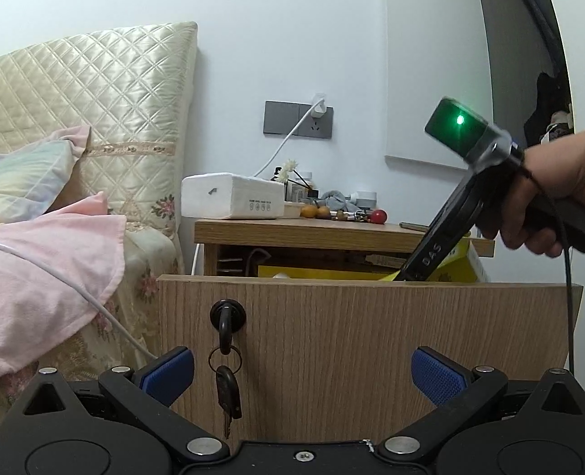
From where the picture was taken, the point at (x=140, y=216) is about 64.4 centimetres away.
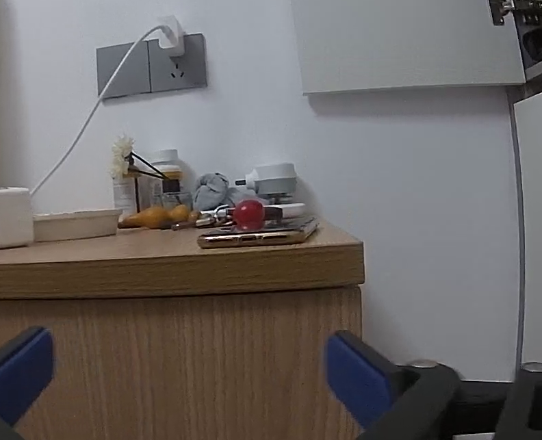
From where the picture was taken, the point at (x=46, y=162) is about 75.1 centimetres away.
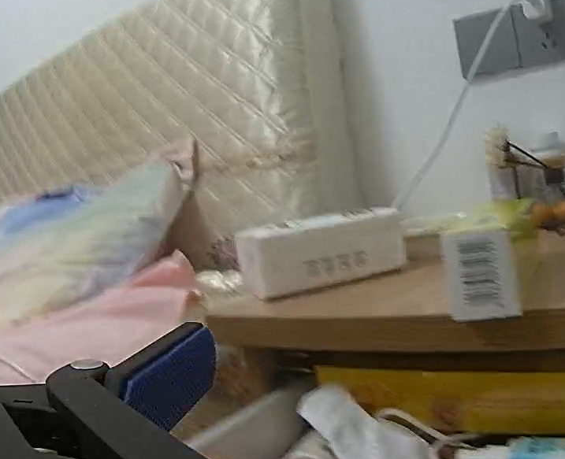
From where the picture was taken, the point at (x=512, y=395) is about 37.9 centimetres away.
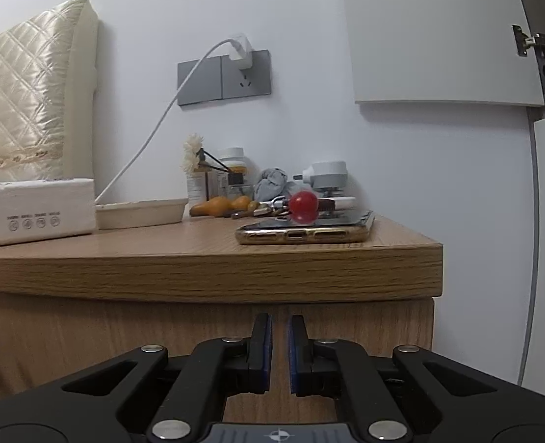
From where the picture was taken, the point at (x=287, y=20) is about 58.6 centimetres away.
